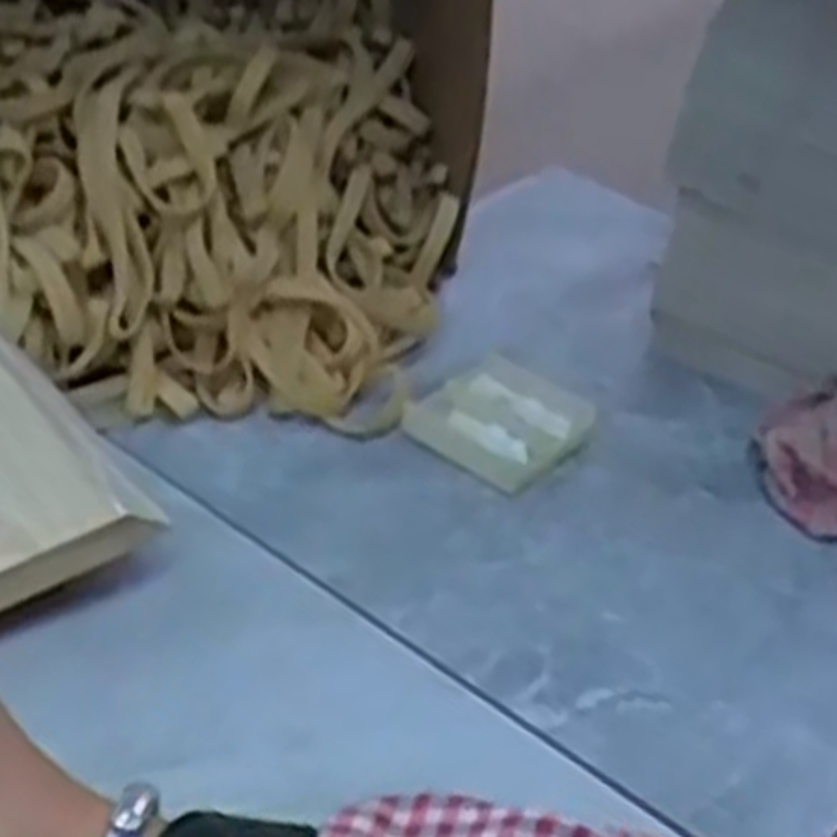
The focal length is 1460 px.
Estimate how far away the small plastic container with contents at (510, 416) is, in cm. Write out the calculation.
Endpoints: (400, 427), (595, 408)
True size: about 9.5 cm
Size in the image = sqrt((595 - 400)^2 + (427 - 408)^2) = 196 px
Distance = focal length * true size / size in the image = 1460 * 9.5 / 196 = 70.8 cm
